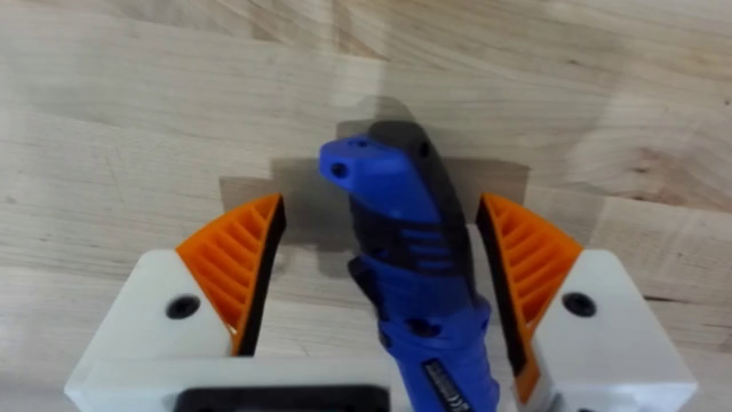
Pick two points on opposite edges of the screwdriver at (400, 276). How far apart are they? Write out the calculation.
Real size ≈ 5.6 cm
Endpoints: (361, 288), (472, 256)
Size in pixels = √((472 - 361)² + (288 - 256)²) = 116 px
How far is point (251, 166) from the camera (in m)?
0.197
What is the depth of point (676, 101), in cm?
18.2
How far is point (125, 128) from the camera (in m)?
0.188
